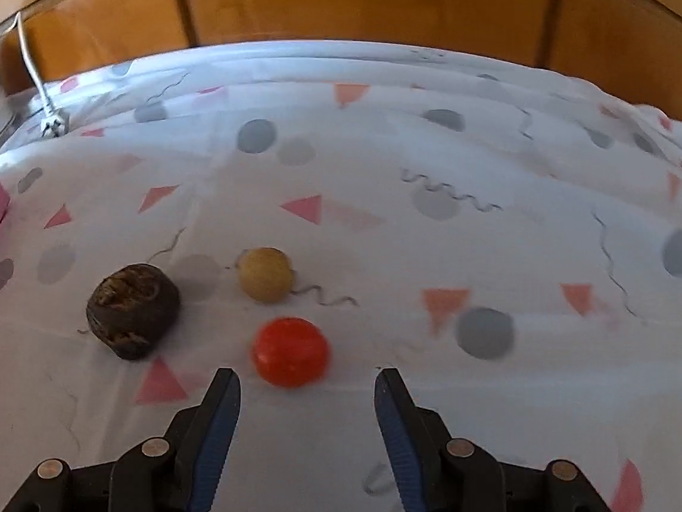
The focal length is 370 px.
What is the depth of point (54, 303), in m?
0.179
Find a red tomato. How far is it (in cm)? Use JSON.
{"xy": [290, 351], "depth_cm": 13.8}
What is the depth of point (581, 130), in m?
0.207
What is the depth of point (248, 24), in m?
0.315
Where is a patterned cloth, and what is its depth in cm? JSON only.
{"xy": [493, 251], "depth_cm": 18.4}
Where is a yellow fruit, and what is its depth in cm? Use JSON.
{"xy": [264, 274], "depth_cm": 16.3}
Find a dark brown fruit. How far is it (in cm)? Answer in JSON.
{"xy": [133, 309], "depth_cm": 14.9}
